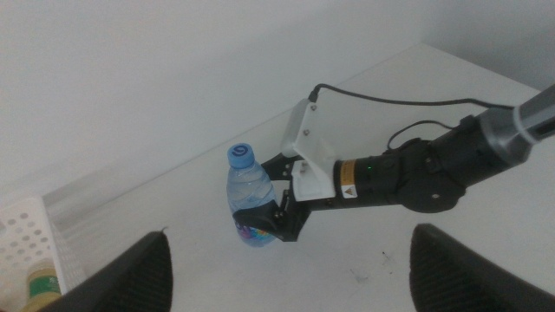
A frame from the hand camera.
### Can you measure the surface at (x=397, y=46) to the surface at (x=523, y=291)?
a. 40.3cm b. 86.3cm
b. 86.3cm

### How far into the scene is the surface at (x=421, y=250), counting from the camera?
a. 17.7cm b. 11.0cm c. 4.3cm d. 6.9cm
b. 11.0cm

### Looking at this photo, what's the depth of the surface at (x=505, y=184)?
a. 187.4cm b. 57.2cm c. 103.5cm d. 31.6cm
b. 57.2cm

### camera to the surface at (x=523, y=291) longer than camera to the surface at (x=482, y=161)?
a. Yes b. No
b. No

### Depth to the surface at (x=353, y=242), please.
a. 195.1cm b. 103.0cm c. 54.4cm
c. 54.4cm

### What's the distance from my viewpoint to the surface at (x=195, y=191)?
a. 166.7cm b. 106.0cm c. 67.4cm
c. 67.4cm

